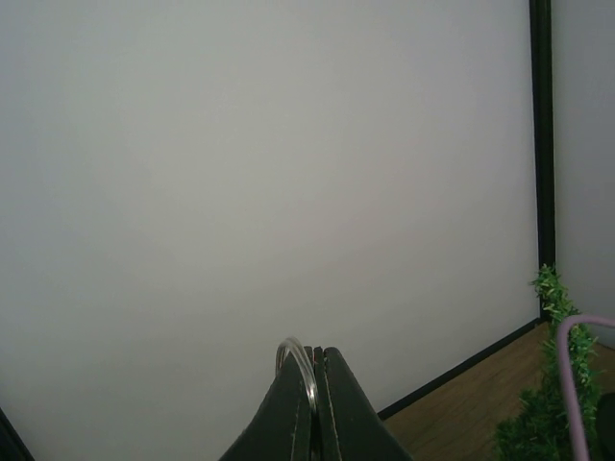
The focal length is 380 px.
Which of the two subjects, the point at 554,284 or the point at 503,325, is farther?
the point at 503,325

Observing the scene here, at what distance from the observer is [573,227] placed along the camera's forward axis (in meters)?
0.93

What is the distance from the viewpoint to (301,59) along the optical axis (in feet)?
2.08

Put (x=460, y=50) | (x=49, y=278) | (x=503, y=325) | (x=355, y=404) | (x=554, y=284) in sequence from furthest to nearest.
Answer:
(x=503, y=325) > (x=460, y=50) > (x=49, y=278) > (x=554, y=284) > (x=355, y=404)

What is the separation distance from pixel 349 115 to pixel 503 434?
21.40 inches

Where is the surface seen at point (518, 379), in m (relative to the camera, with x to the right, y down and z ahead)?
(0.481, 0.340, 0.867)

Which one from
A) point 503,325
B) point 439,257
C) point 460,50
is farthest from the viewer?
point 503,325

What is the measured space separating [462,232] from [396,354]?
0.33 meters

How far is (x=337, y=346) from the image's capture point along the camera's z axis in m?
0.81

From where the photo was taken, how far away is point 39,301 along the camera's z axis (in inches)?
21.95

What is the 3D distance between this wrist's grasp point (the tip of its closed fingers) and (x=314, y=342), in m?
0.71

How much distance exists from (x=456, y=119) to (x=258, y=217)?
1.560ft

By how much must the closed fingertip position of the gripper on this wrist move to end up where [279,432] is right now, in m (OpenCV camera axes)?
(-0.005, -0.005, -0.039)

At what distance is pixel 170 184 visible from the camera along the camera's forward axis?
0.60m

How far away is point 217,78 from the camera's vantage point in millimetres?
589

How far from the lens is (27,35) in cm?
48.3

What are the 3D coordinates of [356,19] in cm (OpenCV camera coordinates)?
(8.0, -37.8, 65.9)

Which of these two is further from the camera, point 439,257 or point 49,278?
point 439,257

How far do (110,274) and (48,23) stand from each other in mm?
355

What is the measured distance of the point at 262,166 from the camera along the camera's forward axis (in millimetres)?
650

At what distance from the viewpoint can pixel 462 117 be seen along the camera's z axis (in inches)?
31.69

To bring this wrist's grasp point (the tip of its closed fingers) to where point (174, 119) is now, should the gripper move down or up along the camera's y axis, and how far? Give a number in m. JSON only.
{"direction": "up", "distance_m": 0.210}

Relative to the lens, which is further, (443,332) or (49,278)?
(443,332)

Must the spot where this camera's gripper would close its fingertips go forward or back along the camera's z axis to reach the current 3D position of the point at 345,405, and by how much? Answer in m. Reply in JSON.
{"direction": "back", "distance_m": 0.031}

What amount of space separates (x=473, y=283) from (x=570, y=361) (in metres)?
0.60

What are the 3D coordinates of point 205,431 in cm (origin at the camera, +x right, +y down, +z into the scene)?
(-20.5, 38.2, 72.0)

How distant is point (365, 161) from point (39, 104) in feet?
1.73
